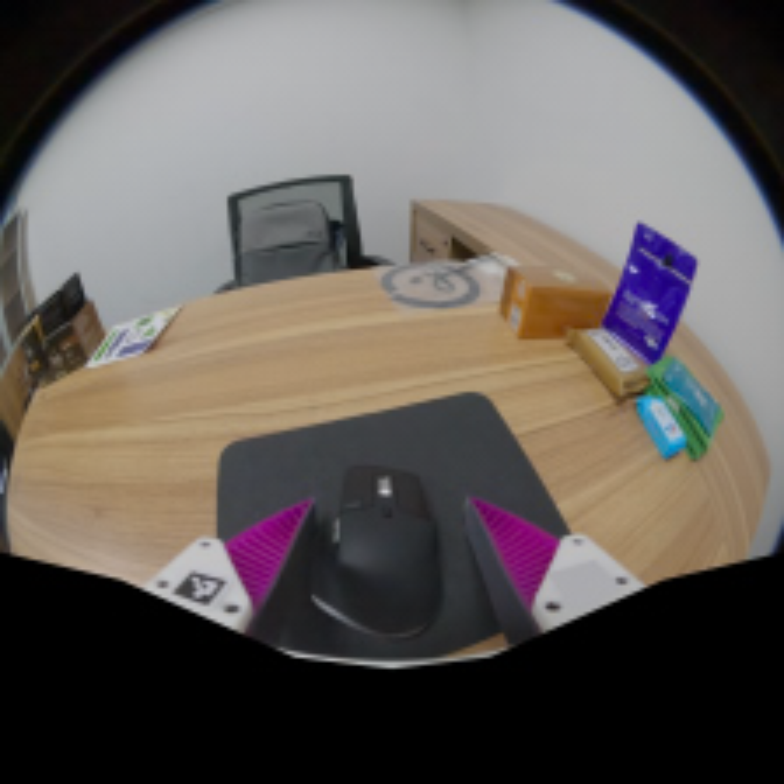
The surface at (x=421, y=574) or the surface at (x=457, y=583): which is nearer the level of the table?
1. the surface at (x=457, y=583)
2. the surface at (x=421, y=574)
1
